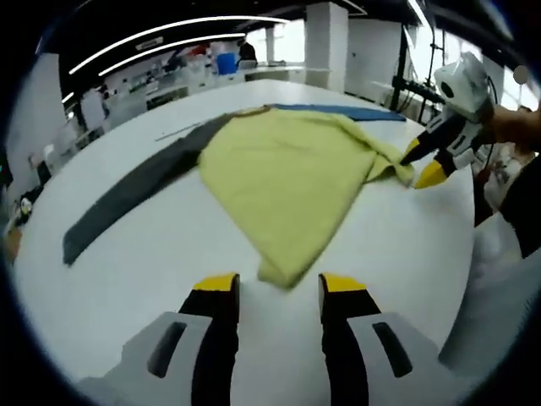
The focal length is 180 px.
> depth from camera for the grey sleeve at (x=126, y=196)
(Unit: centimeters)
19.4
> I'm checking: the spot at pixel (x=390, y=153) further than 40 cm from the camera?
no
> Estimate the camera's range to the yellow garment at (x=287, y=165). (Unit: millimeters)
233
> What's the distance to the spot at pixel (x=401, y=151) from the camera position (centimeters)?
27.5
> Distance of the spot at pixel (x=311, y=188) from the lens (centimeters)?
20.0
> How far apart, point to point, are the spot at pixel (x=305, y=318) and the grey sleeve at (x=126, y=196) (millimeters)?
273
